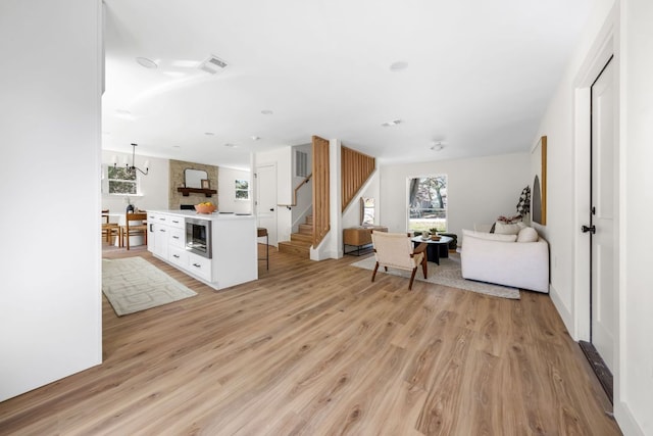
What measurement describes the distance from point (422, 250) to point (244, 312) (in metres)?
2.50

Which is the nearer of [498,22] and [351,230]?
[498,22]

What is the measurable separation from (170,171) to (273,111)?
5826mm

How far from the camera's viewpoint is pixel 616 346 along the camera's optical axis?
1.24 meters

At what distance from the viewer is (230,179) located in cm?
933

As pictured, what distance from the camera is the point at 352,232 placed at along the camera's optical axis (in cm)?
553

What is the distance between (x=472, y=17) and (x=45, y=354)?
11.9 feet

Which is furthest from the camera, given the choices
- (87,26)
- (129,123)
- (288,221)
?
(288,221)

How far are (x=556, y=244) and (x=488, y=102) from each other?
1981 millimetres

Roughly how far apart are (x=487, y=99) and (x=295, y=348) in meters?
3.72

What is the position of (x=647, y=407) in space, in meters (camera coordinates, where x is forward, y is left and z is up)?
(1.03, -1.34, -0.79)

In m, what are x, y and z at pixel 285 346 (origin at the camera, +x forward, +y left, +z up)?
(1.93, 0.32, -1.01)

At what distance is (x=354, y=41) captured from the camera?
2.08 m

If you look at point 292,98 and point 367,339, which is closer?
point 367,339

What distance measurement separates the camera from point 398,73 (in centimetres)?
258

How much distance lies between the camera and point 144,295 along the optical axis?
3.01 meters

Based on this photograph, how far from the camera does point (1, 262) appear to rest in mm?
1364

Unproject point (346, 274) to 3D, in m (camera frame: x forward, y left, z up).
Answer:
(4.02, -0.33, -0.92)

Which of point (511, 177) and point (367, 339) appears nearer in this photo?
point (367, 339)

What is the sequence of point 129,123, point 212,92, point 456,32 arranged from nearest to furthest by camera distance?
point 456,32
point 212,92
point 129,123

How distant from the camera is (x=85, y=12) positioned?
5.29ft

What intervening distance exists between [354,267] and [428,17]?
3585 millimetres

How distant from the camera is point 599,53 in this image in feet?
5.30
